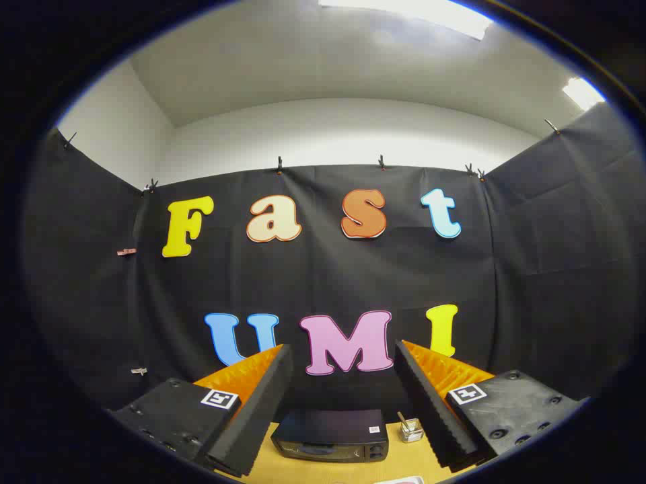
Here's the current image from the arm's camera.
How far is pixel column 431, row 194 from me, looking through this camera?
87.6 centimeters

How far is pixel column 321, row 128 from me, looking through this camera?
112.1 centimeters

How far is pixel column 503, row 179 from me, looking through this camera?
76.5 centimeters

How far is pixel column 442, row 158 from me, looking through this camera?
102.5 centimeters

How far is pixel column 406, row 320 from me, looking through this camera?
73.3 centimeters

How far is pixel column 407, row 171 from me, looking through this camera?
91.6 centimeters

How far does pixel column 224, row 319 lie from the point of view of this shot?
75.6 centimeters

